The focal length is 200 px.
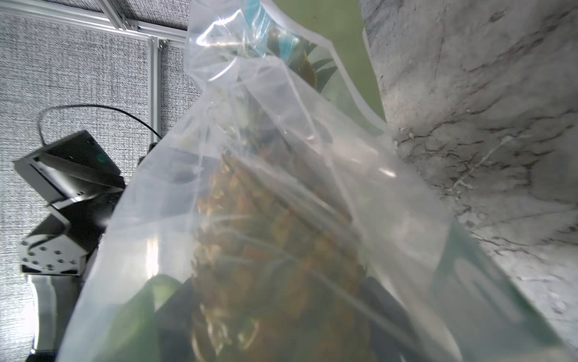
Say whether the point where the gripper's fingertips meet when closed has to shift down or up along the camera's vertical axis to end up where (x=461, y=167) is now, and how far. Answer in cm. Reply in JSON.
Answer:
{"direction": "up", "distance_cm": 5.7}

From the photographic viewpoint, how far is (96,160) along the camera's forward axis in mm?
223

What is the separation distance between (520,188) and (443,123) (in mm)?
67

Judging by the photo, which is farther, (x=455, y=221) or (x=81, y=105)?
(x=81, y=105)

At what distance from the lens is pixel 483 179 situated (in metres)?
0.145

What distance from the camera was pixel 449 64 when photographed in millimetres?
166

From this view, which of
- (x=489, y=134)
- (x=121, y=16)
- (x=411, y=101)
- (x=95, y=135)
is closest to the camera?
(x=489, y=134)

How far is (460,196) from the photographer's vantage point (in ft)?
0.519

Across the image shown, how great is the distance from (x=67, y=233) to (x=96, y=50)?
2.284 ft

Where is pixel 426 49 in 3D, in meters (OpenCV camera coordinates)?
(0.133, -0.109, 0.186)

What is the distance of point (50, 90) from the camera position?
60.7 cm

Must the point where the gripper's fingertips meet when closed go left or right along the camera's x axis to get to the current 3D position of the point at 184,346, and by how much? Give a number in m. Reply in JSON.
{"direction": "left", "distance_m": 0.028}

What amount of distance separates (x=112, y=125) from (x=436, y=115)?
0.848m

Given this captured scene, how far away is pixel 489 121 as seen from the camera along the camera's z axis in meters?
0.142

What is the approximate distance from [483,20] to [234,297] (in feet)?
0.749

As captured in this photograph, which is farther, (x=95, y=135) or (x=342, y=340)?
(x=95, y=135)

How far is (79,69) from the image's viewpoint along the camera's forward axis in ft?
2.050

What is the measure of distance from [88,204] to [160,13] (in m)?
0.661

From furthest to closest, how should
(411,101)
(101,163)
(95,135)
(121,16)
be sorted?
(95,135) → (121,16) → (101,163) → (411,101)

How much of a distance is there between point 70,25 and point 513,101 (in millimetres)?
996

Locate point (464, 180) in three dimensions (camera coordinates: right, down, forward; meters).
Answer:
(0.141, 0.004, 0.156)

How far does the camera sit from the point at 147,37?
0.659 metres

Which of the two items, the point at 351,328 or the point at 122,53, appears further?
the point at 122,53

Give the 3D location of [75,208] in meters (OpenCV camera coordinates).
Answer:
(-0.216, 0.032, 0.211)

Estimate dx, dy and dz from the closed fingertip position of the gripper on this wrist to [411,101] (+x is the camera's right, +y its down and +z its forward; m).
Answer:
(0.128, -0.119, 0.105)

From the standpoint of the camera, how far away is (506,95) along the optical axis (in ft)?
0.439

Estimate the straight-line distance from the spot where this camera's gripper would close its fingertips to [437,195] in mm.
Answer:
160
